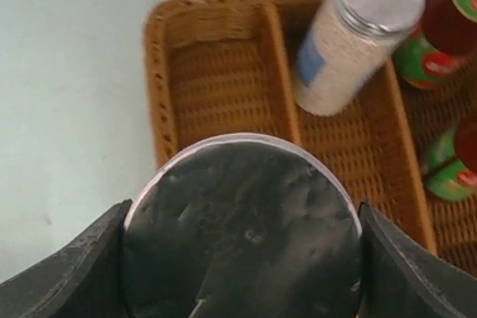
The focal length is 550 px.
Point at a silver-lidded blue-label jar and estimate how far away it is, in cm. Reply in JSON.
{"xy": [242, 259], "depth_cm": 11.9}
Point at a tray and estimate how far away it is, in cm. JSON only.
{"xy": [217, 96], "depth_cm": 46.9}
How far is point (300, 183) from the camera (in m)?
0.12
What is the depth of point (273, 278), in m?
0.12
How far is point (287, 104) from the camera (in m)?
0.42
